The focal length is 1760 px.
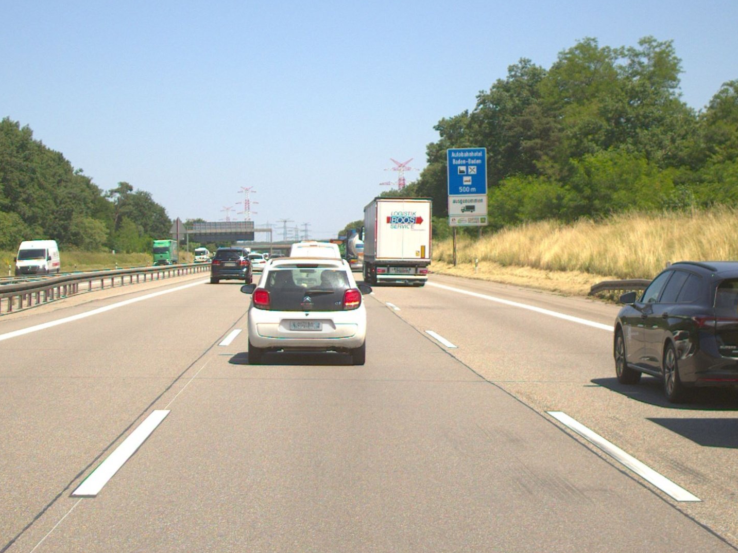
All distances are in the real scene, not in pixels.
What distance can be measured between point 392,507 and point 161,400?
302 inches

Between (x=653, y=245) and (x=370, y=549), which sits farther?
(x=653, y=245)

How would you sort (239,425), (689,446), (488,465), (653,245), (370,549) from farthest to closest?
(653,245) > (239,425) > (689,446) > (488,465) > (370,549)

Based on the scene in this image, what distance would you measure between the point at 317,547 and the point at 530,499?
2.34m

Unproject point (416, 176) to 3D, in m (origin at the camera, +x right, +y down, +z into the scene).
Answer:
(2.12, -4.44, 79.04)

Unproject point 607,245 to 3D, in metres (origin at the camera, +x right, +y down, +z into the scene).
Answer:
(10.52, -1.37, 77.95)

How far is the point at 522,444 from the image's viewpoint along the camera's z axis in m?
14.4

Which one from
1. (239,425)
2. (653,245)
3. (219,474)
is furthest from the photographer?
(653,245)

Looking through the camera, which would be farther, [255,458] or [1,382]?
[1,382]

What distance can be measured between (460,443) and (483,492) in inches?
120

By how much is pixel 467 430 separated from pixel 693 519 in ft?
16.0

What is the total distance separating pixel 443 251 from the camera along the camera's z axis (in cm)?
7928

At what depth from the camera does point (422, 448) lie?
1400 cm

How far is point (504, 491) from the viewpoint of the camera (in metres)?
11.6

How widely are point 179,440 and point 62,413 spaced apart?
251cm

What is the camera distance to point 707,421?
16503mm

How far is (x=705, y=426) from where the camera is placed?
1605 cm

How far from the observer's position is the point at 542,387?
20616 mm

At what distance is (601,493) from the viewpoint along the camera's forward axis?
11.5m

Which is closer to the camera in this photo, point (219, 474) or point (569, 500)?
point (569, 500)

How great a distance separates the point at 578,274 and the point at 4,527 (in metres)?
70.1

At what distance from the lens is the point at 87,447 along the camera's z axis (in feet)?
45.2

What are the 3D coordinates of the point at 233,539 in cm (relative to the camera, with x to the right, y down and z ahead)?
(-72, 139, 937)
